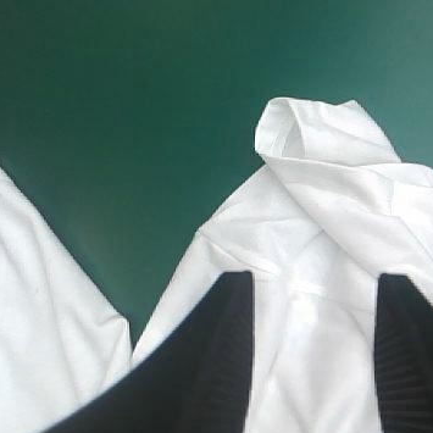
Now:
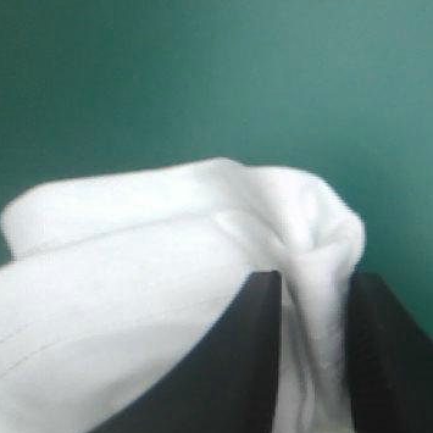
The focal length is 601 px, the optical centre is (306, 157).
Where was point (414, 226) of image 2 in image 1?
out of view
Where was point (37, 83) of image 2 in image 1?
out of view
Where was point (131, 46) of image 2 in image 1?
out of view
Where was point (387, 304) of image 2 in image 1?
on the gripper
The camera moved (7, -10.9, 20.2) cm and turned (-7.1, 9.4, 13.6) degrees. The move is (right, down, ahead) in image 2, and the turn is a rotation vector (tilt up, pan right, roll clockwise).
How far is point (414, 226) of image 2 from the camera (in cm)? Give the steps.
Match in image 1: out of view, so can't triangulate
Depth ≈ 16.3 cm
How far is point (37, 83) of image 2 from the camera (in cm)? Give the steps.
Match in image 1: out of view, so can't triangulate
Depth ≈ 17.3 cm
